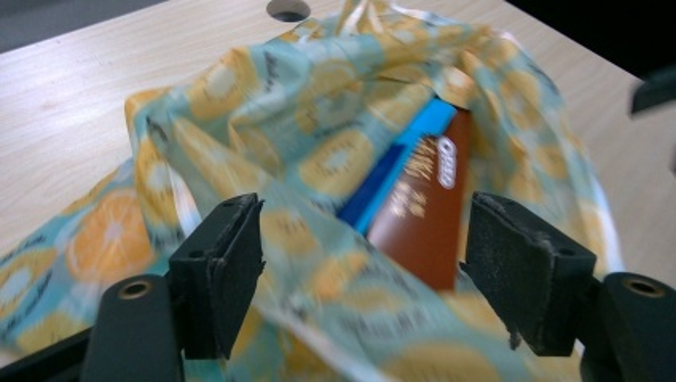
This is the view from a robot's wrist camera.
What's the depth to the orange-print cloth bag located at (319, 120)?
Around 23.5 cm.
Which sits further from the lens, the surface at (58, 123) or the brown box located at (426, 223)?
The surface at (58, 123).
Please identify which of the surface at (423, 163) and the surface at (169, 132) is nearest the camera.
The surface at (169, 132).
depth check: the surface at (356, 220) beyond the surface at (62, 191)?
No.
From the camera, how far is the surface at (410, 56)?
Around 25.7 cm.
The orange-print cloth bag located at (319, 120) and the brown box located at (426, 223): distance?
Around 9.8 cm.
